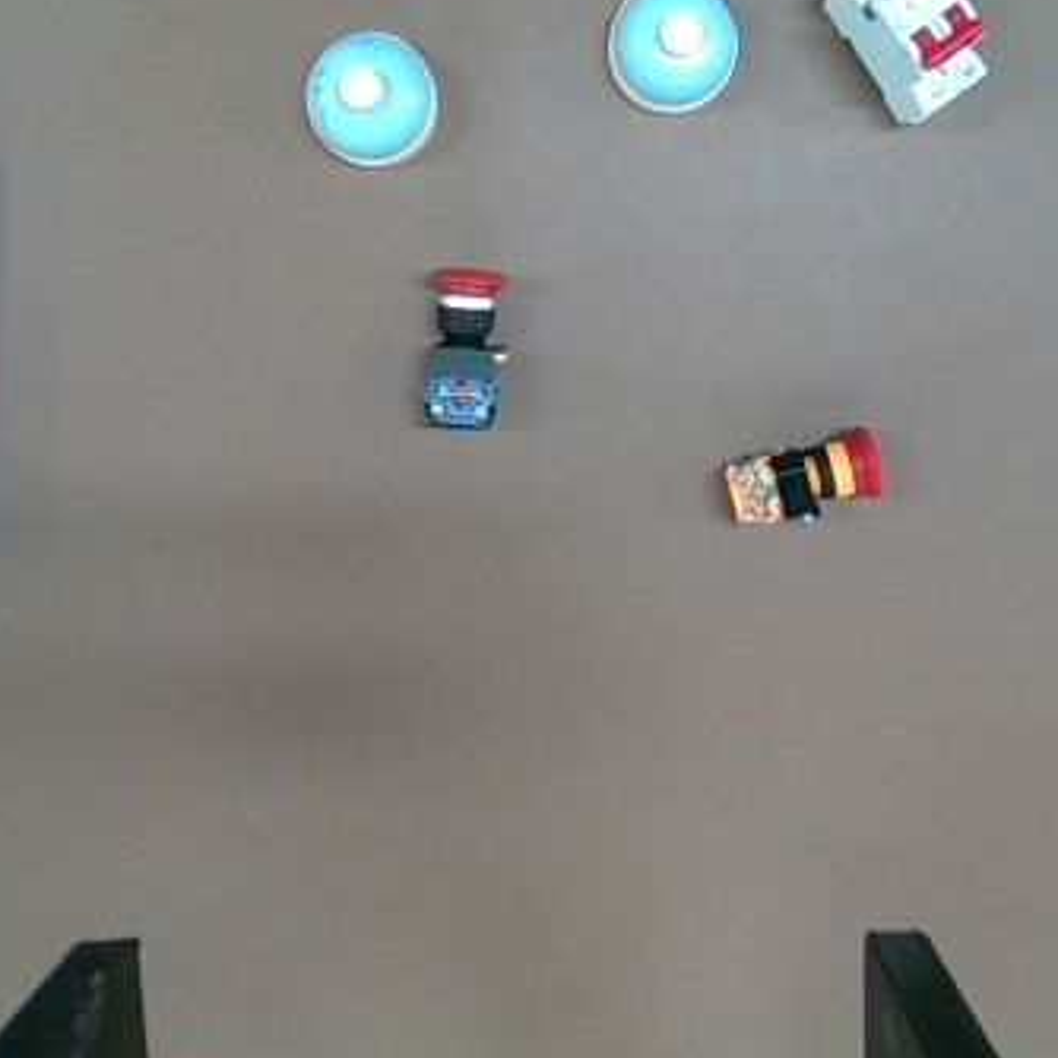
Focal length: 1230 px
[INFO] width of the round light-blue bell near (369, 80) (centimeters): 6.0
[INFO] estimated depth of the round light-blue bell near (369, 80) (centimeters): 57.4
